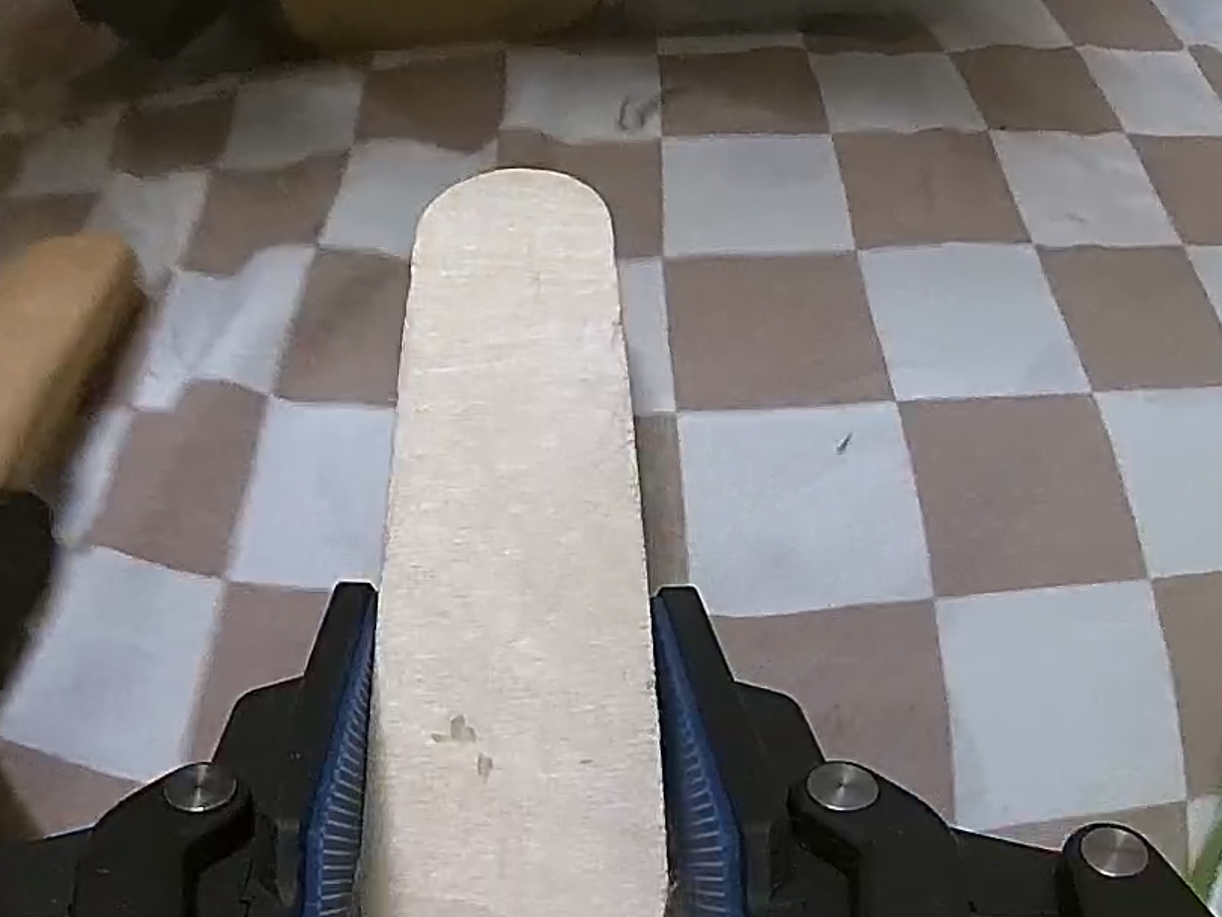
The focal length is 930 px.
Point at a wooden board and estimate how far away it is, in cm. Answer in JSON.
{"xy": [512, 880], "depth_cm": 9.3}
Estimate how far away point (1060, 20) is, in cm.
21.8
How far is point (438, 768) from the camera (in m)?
0.102
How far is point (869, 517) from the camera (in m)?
0.145
